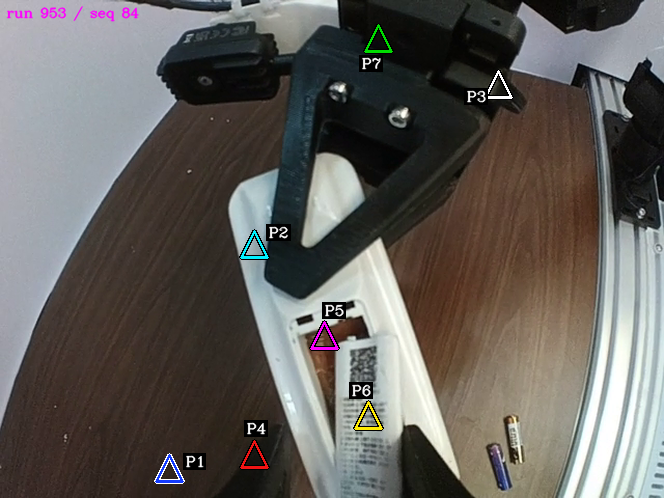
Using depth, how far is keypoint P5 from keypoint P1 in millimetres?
About 316 millimetres
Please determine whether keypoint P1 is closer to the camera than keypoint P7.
No
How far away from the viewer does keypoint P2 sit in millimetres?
About 114 millimetres
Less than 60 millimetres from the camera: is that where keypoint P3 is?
No
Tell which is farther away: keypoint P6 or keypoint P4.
Keypoint P6
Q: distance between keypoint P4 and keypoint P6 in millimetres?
About 35 millimetres
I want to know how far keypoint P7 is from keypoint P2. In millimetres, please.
About 77 millimetres
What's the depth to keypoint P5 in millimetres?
About 107 millimetres
